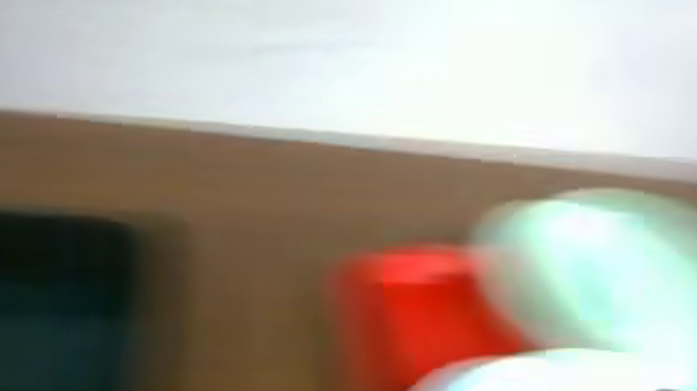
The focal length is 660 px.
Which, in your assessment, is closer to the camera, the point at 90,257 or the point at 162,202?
the point at 90,257

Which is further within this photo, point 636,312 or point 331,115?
point 331,115

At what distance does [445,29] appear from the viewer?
24.51 inches

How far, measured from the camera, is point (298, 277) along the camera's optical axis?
433mm

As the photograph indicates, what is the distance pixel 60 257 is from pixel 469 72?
0.417 m

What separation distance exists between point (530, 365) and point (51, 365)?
254 millimetres

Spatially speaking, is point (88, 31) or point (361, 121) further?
point (361, 121)

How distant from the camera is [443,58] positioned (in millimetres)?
636

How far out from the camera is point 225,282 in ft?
1.363

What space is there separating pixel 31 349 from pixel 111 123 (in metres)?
0.299

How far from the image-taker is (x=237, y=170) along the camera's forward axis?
553mm

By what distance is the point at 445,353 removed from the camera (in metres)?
0.391

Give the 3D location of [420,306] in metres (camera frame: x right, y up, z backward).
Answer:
(0.046, -0.071, -0.428)

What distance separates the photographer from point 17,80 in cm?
56.9

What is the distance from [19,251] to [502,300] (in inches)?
12.17

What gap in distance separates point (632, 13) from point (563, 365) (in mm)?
419

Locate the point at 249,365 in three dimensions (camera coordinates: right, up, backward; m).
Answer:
(-0.054, -0.092, -0.354)

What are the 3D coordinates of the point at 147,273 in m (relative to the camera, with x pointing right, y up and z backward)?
(-0.125, -0.049, -0.406)

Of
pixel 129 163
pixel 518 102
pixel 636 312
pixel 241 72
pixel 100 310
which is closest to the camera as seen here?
pixel 100 310

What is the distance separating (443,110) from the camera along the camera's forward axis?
2.176 feet

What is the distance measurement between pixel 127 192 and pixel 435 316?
244 millimetres

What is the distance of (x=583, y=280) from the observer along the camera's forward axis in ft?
1.555

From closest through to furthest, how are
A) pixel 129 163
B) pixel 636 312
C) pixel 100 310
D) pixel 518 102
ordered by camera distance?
pixel 100 310 → pixel 636 312 → pixel 129 163 → pixel 518 102
